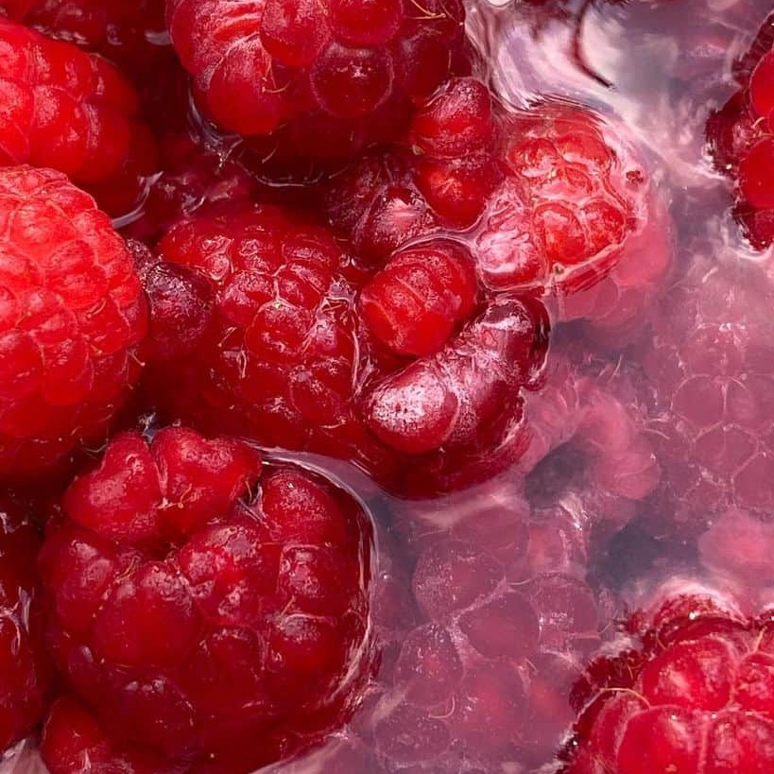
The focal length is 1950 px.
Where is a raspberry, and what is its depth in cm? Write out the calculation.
Position in the image: (205, 603)
Endpoints: (131, 435), (274, 759)
Size in the image = sqrt((274 - 131)^2 + (759 - 435)^2) = 354 px
Actual size ≈ 2.0 cm
Distance from the camera = focal length * actual size / size in the image = 1950 * 2.0 / 354 = 11.0 cm
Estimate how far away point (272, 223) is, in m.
0.122
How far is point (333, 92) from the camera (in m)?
0.114
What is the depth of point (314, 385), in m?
0.117
